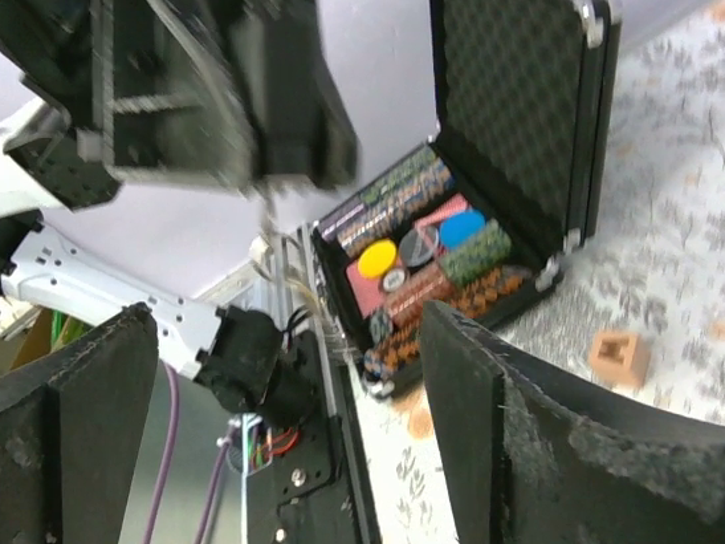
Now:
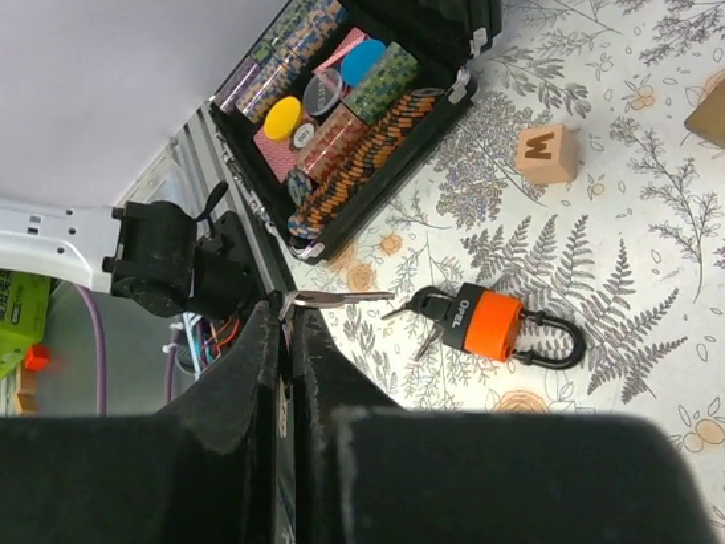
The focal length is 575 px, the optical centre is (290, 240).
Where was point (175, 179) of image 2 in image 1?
[263, 286]
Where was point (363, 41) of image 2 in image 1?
[465, 210]
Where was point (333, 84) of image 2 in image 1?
[430, 241]
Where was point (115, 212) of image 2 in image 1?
[219, 311]
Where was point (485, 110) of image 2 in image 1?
[567, 302]
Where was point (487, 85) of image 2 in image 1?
[572, 278]
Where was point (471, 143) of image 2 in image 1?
[548, 328]
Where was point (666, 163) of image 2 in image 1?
out of view
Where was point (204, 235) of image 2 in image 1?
[283, 347]
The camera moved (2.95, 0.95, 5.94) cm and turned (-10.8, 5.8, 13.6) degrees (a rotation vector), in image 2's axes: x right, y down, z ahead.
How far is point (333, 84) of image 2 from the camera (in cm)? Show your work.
Match in image 1: (430, 241)
Lens distortion: small
Without the rotation = (430, 241) rotated by (10.8, -5.8, -13.6) degrees = (356, 107)
Parallax in x = 356 - 333 = 23 px
Pixels from centre = 356 - 290 = 66 px
Depth = (focal length * move right - pixels from centre * move ahead) / parallax = (575 * 2.95 - 66 * 5.94) / 23 = (1696.25 - 392.04) / 23 = 1304.21 / 23 = 56.7 cm
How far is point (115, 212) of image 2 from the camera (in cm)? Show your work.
Match in image 1: (219, 311)
Lens distortion: small
Without the rotation = (219, 311) rotated by (10.8, -5.8, -13.6) degrees = (166, 225)
Parallax in x = 166 - 115 = 51 px
Pixels from centre = 166 - 290 = -124 px
Depth = (focal length * move right - pixels from centre * move ahead) / parallax = (575 * 2.95 - (-124) * 5.94) / 51 = (1696.25 - (-736.56)) / 51 = 2432.81 / 51 = 47.7 cm
